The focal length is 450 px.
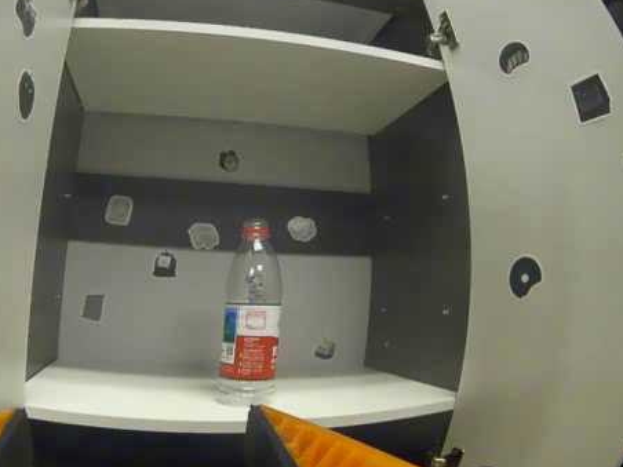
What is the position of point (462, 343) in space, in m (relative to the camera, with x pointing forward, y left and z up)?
(0.512, -0.197, -0.150)

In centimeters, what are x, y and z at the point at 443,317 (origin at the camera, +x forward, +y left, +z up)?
(56.1, -18.2, -12.3)

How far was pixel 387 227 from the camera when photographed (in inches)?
28.18

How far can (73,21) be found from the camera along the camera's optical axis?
1.260 feet

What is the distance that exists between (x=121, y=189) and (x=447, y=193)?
475 mm

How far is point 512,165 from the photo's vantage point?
44.9 cm

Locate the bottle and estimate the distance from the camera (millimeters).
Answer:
(251, 314), 452 millimeters

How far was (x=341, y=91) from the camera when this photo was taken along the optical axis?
605mm

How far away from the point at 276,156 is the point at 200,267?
0.795 feet

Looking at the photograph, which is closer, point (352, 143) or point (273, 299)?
point (273, 299)

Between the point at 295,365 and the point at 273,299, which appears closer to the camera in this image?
the point at 273,299

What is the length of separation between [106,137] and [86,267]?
240 millimetres

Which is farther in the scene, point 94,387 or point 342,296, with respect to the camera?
point 342,296

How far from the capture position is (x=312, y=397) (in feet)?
1.68

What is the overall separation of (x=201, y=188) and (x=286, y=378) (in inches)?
14.09

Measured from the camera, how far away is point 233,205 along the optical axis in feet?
2.25

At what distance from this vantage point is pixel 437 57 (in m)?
0.56

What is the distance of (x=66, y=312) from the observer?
0.57 m
